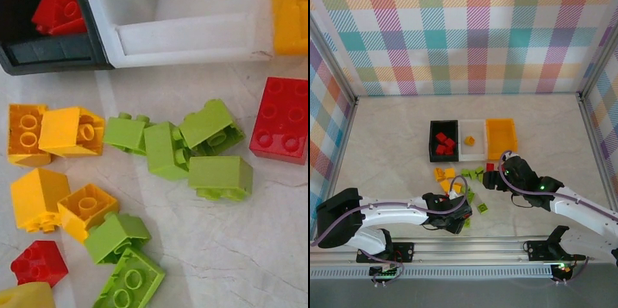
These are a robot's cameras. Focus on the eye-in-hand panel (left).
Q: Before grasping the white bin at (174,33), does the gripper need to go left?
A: Yes
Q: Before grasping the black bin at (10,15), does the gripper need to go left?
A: Yes
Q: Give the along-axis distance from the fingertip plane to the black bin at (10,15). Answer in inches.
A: Estimated 10.3 in.
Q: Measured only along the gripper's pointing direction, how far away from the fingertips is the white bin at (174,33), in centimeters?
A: It's 17.0 cm.
